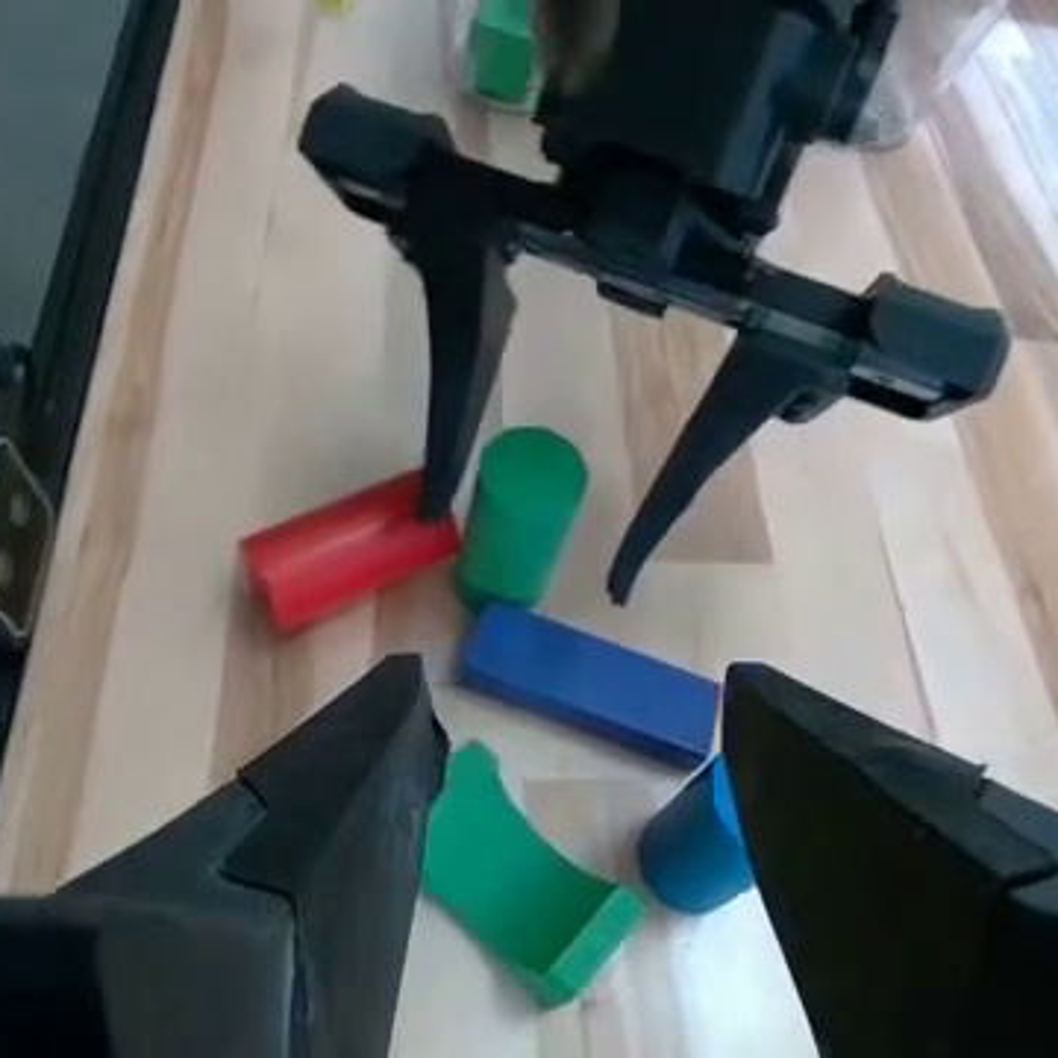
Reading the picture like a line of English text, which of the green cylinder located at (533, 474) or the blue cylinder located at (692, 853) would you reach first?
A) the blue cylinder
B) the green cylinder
B
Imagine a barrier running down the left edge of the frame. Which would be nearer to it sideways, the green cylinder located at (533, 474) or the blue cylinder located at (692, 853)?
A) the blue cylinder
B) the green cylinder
B
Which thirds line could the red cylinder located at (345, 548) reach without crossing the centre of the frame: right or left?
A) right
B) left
B
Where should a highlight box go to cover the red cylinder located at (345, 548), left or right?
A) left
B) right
A
